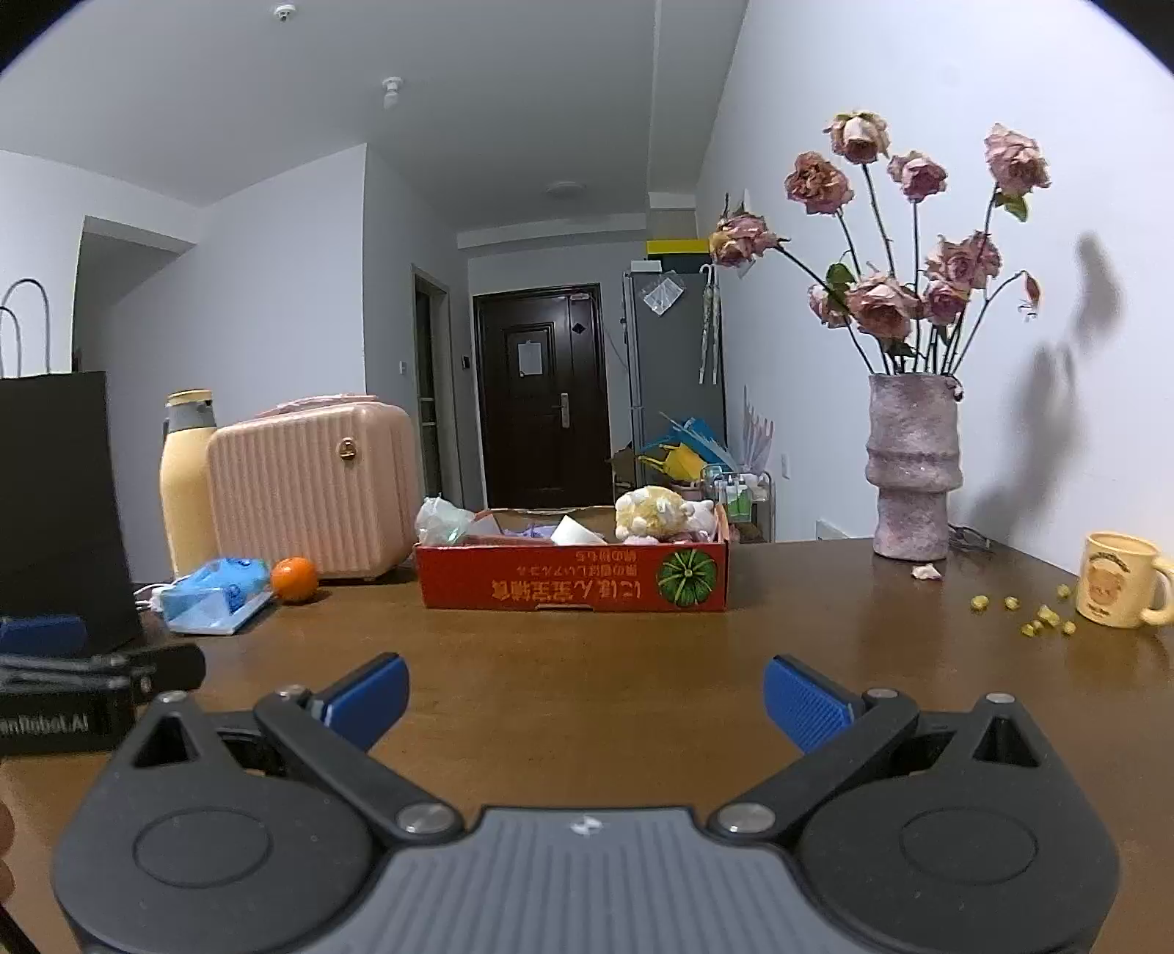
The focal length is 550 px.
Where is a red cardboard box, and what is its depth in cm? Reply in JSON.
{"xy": [662, 577], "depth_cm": 52.4}
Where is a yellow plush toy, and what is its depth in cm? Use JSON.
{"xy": [650, 514], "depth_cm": 54.8}
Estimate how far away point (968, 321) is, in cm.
67.8
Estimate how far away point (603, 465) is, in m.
5.01
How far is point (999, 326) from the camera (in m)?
0.61
